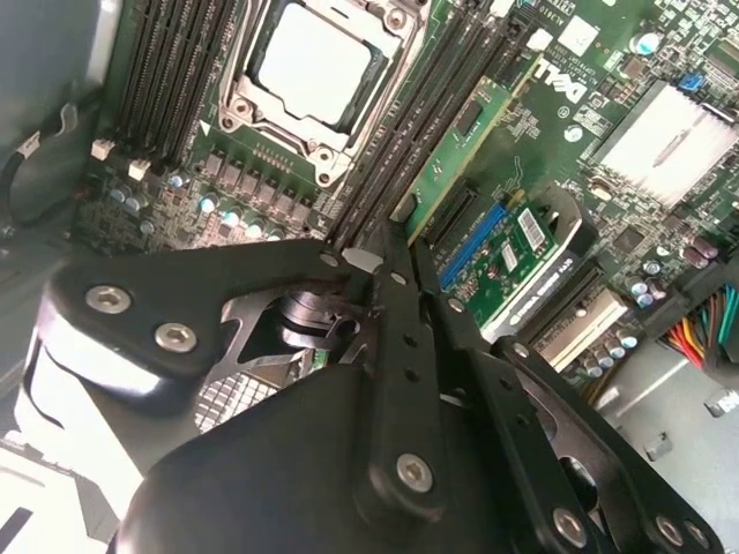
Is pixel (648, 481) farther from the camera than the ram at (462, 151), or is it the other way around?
The ram at (462, 151) sits farther back.
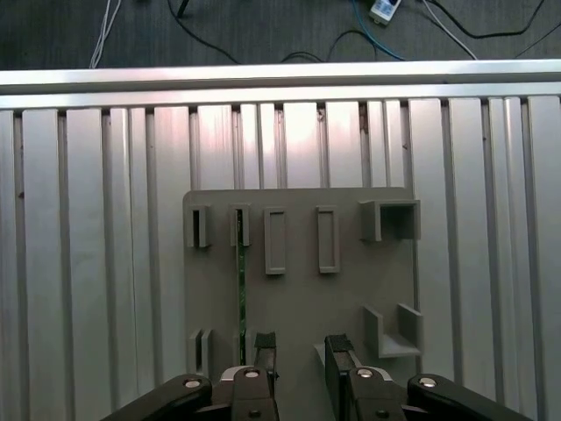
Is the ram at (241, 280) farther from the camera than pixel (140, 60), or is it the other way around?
Pixel (140, 60) sits farther back.
